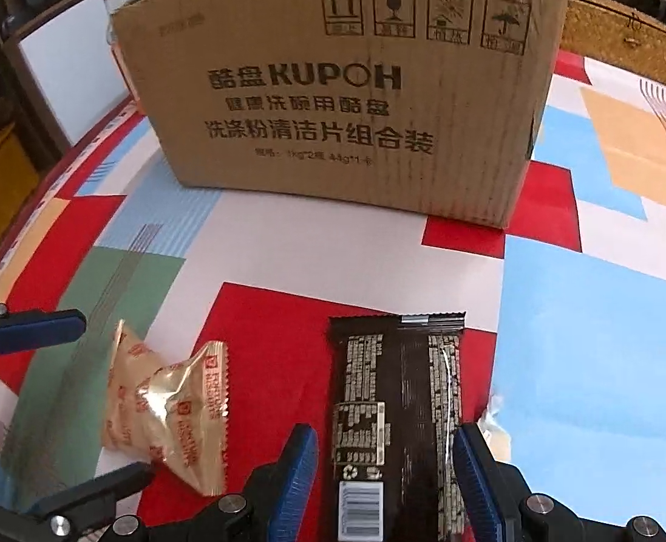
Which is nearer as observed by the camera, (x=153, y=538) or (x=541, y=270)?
(x=153, y=538)

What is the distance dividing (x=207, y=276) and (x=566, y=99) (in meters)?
0.36

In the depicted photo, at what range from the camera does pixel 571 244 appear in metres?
0.19

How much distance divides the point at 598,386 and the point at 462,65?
0.524 ft

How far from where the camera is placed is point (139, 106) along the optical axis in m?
0.40

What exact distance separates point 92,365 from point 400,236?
20.5 centimetres

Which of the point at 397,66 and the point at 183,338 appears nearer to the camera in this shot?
the point at 397,66

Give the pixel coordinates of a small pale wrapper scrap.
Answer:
[495, 429]

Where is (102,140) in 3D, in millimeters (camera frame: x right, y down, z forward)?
(-289, -172, 384)

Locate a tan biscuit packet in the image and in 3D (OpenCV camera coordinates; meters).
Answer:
(167, 405), at (-0.071, 0.052, 0.138)

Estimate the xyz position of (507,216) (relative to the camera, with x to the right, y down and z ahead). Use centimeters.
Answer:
(9.4, -3.3, 18.9)

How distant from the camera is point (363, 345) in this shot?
0.16m

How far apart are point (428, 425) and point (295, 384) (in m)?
0.07

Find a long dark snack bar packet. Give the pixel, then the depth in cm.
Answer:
(396, 448), 12.9 cm

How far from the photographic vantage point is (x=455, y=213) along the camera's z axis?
203mm

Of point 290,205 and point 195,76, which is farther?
point 290,205

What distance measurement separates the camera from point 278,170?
8.83 inches

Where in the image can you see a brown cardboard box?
(343, 95)

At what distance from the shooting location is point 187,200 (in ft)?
0.87

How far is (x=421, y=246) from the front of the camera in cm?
20.5

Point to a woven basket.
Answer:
(622, 28)

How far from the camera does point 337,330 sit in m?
0.17
